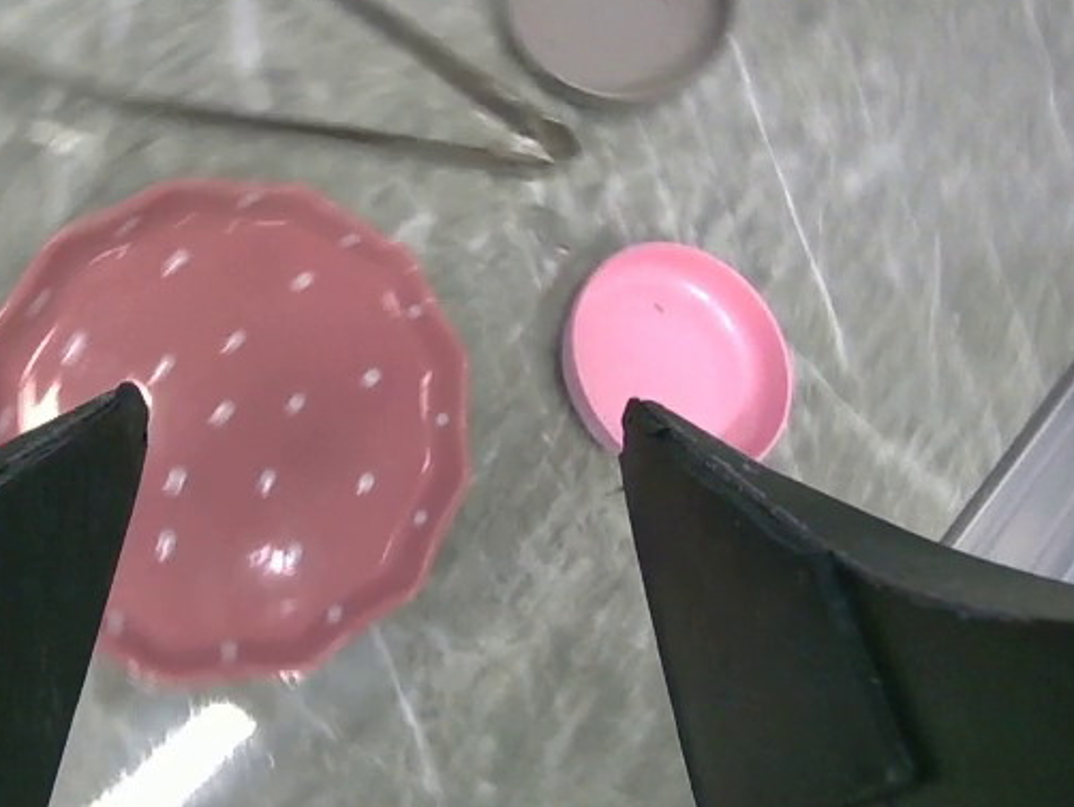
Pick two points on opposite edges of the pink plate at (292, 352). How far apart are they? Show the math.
Real span ≈ 19.2 cm
Opposite edges: (94, 214), (370, 619)
Span in the image = √((370 - 94)² + (619 - 214)²) = 490 px
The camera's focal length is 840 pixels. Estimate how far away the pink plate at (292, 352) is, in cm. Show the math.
Distance from the camera = focal length · real span / span in the image = 840 · 19.2 / 490 = 32.9 cm
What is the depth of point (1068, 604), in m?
0.062
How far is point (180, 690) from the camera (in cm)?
32.9
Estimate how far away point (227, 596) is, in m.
0.329
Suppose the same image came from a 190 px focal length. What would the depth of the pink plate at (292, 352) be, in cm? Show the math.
Distance from the camera = focal length · real span / span in the image = 190 · 19.2 / 490 = 7.4 cm
